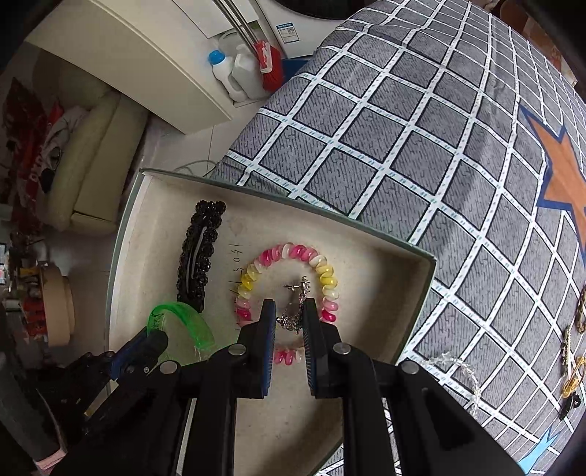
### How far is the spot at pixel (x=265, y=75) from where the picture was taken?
611 millimetres

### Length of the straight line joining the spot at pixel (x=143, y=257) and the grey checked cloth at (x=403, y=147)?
233 millimetres

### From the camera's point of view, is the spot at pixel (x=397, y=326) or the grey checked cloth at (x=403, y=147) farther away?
the grey checked cloth at (x=403, y=147)

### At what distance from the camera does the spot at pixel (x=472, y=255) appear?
107 millimetres

